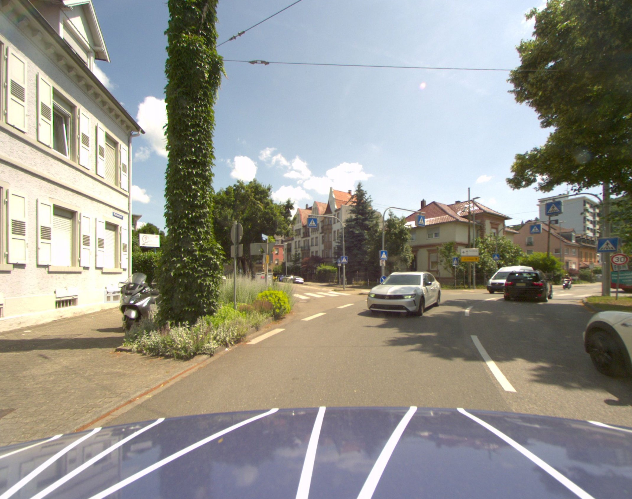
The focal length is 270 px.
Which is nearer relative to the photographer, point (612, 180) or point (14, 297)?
point (14, 297)

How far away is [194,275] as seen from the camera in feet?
18.5

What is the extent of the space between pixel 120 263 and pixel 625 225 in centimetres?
2121

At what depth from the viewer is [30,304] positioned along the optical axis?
7.52 meters

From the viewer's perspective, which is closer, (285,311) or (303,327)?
(303,327)

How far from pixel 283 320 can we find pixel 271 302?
0.95 metres

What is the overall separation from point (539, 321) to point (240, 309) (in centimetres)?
918

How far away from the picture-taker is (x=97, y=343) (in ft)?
20.7

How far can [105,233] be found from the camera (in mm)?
11387

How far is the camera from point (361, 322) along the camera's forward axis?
8180 mm

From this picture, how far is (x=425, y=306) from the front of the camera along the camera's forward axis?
30.0 feet

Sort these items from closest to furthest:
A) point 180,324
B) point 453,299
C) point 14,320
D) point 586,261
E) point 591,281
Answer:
point 180,324, point 14,320, point 453,299, point 591,281, point 586,261

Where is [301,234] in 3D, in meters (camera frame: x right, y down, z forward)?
(-3.60, -3.79, 70.15)

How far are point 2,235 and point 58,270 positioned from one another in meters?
2.19

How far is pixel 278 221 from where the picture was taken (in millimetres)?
26515

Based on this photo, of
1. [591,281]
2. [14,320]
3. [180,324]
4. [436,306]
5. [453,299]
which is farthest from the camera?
[591,281]

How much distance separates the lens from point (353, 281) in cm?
3173

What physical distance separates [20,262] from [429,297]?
12.2 metres

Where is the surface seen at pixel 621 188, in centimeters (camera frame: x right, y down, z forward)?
(1303, -259, 1137)

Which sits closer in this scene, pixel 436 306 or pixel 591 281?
pixel 436 306

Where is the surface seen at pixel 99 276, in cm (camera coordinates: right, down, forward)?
(-836, 108, 1061)

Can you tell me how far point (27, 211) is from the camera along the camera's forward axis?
7.70m

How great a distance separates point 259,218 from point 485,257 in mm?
24346
